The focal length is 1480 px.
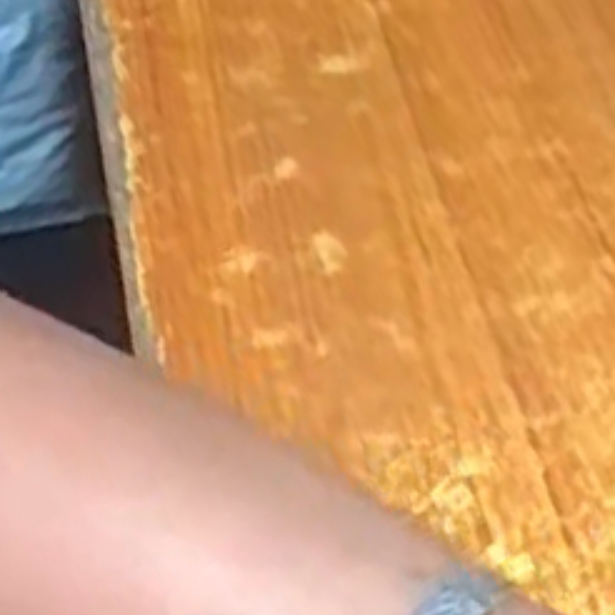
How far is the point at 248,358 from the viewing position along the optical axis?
0.371 m

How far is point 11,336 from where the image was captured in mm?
288

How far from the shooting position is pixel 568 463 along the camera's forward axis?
1.165 feet

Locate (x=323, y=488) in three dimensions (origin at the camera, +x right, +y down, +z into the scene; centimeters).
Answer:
(0.3, 3.3, 27.0)

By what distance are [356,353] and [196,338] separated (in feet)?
0.133

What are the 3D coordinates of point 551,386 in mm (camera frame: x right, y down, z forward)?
(60, 19, 370)

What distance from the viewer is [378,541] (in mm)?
263

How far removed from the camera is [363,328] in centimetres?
38.0

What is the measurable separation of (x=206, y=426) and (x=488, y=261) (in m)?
0.138

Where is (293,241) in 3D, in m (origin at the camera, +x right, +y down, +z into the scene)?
(-0.004, -0.018, 0.398)

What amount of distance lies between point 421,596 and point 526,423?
11.3cm

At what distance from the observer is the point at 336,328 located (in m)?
0.379

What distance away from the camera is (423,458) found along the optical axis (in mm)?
355

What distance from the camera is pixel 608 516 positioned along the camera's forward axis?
0.347 m

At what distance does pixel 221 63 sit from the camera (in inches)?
17.38

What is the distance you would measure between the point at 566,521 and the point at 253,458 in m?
0.103
